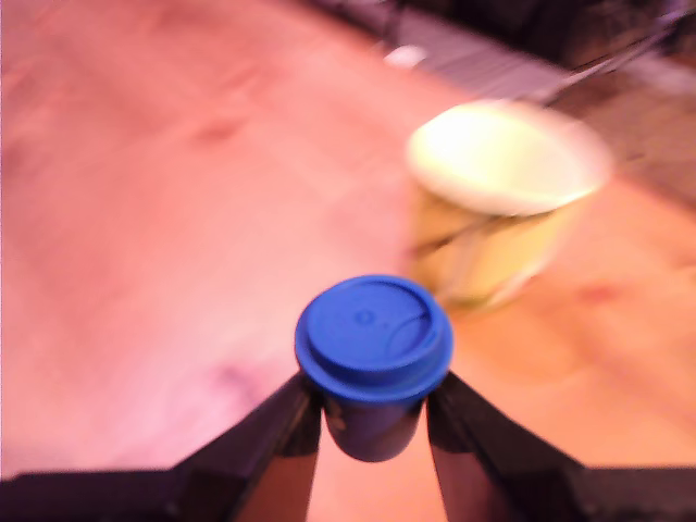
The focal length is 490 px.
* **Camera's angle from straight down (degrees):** 45
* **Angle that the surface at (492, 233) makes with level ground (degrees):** 89
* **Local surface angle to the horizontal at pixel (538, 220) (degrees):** 89
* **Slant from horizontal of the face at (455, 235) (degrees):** 89
